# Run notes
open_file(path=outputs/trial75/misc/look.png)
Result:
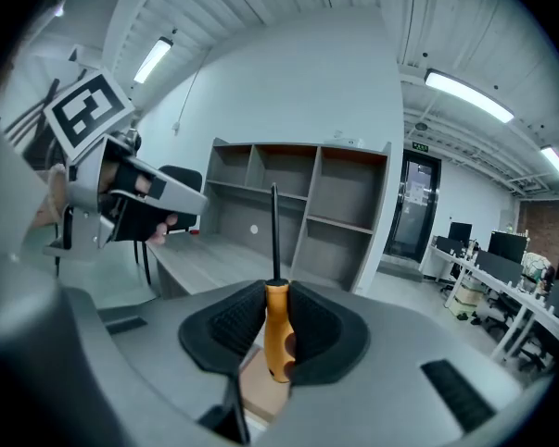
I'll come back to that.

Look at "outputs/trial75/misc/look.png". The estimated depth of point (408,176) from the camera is 228.5 centimeters.
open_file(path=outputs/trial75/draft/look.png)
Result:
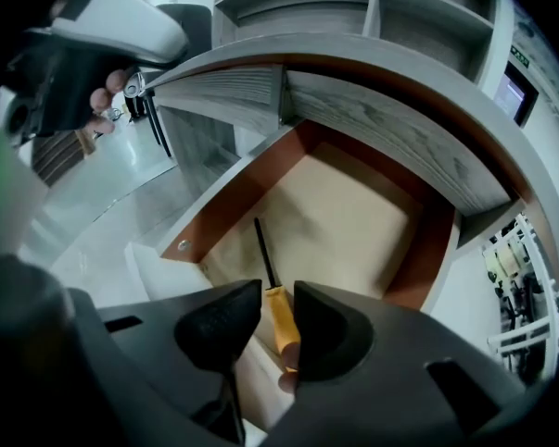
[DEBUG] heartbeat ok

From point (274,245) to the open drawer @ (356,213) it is 9.9 centimeters.
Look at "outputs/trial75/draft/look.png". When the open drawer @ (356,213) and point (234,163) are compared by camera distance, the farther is point (234,163).
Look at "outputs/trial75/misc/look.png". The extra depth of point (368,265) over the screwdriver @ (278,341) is 44.0 centimeters.
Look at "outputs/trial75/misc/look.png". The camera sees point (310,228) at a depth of 64.7 centimeters.
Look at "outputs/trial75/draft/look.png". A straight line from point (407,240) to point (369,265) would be 5.9 centimeters long.
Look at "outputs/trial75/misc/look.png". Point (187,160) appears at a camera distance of 105.4 centimeters.
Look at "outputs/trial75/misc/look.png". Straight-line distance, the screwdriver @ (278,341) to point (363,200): 59.6 centimeters.
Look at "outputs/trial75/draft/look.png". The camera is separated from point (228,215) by 14.5 centimeters.
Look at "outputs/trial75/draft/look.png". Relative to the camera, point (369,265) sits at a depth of 12.8 centimeters.
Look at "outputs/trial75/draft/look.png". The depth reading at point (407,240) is 12.7 centimeters.
